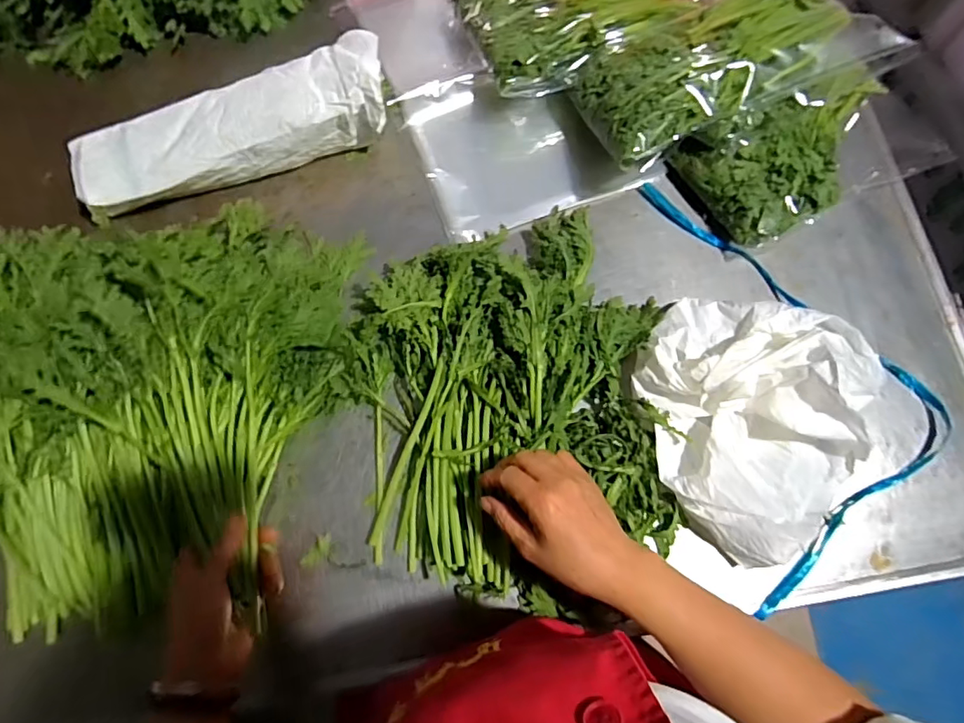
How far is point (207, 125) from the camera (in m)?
0.519
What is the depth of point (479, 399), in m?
0.476
